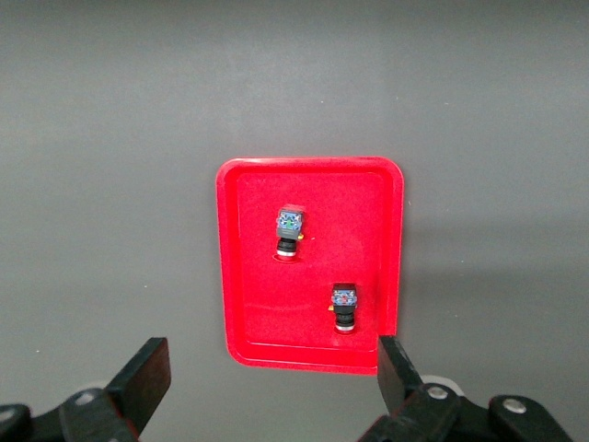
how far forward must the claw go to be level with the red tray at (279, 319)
40.3 centimeters.

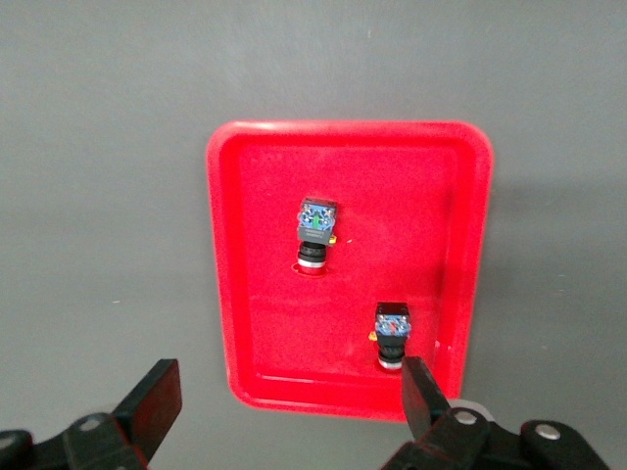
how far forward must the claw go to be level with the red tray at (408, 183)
21.1 centimeters.

